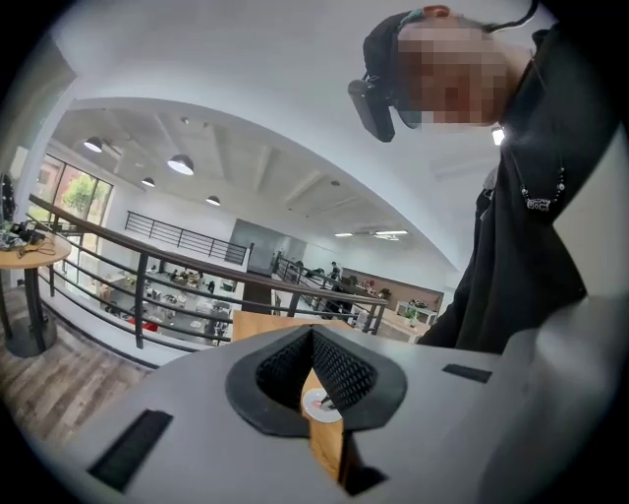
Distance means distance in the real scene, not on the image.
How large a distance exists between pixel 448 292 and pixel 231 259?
7.15 metres

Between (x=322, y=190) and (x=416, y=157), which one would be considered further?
(x=322, y=190)

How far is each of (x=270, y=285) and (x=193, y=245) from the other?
536.8 cm

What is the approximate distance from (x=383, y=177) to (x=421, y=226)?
0.96 m

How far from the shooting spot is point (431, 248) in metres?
2.27

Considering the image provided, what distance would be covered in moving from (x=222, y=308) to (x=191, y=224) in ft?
10.87

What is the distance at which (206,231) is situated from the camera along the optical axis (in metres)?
4.78

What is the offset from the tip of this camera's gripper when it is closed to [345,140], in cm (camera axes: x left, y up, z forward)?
(-30.4, 117.0, 111.8)

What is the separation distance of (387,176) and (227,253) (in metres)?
5.57

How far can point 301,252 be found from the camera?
6.65 m

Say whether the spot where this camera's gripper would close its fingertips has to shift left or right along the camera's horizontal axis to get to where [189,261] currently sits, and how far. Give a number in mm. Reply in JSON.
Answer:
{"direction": "left", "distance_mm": 841}

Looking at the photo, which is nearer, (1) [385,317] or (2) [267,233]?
(1) [385,317]

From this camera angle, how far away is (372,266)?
555.0 cm

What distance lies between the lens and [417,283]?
4.03m

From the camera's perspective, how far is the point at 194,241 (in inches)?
180.58

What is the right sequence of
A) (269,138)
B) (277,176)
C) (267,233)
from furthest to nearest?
(267,233) > (277,176) > (269,138)

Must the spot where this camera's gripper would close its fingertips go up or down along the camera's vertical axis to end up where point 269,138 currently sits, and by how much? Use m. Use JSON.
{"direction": "up", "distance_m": 0.980}

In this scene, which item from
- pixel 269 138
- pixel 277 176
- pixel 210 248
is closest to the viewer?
pixel 269 138

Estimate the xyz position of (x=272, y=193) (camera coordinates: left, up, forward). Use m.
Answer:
(1.487, 2.261, 5.147)

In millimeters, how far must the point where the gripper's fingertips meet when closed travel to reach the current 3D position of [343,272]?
6822

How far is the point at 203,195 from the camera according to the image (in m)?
4.45

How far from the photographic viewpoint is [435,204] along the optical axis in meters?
2.13

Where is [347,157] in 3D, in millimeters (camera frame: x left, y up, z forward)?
(-318, 916, 1231)

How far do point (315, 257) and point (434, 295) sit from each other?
4662 mm

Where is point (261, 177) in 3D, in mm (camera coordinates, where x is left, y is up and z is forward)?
(1596, 2407, 4207)

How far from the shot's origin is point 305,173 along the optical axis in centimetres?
362.5

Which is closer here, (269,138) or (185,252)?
(269,138)
